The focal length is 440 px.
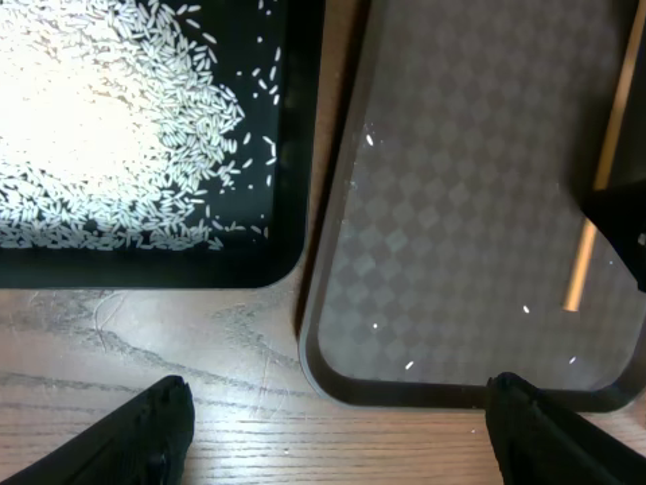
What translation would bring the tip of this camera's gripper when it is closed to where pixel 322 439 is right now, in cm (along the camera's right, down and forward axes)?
(-0.2, 9.4, 18.8)

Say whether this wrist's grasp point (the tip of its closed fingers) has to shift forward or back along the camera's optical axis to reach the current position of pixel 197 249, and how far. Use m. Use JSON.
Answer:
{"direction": "forward", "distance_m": 0.137}

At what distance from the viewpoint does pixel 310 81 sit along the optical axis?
215 mm

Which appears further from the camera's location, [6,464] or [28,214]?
[6,464]

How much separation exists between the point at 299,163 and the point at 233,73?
0.182ft

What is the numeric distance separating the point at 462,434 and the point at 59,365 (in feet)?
0.867

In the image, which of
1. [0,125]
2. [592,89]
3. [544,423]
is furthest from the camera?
[592,89]

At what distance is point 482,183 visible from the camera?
0.890 feet

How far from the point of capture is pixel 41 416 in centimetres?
23.2

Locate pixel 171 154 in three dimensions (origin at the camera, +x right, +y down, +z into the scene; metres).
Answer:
(-0.075, -0.044, 0.220)

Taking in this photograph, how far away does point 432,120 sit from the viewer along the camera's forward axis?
254mm

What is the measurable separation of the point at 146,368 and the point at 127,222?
82mm

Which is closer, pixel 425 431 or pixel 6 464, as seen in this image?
pixel 6 464

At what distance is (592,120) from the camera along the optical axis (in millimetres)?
284

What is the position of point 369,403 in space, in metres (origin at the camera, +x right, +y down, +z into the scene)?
(0.029, 0.099, 0.269)

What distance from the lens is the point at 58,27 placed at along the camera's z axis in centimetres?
19.7

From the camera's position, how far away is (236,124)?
0.225 m

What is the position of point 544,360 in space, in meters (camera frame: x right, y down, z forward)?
(0.164, 0.087, 0.317)

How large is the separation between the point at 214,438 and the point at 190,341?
64mm

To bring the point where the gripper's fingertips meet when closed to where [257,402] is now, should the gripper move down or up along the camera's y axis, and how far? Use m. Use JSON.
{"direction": "down", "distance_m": 0.062}

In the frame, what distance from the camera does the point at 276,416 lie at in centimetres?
27.0

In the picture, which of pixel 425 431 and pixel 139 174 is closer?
pixel 139 174

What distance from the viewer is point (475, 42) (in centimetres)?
25.1

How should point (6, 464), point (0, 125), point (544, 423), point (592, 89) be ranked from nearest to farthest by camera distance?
point (544, 423), point (0, 125), point (6, 464), point (592, 89)

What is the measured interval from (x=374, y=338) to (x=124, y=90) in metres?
0.194

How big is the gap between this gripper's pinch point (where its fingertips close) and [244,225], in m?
0.155

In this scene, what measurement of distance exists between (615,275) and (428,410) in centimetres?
17.6
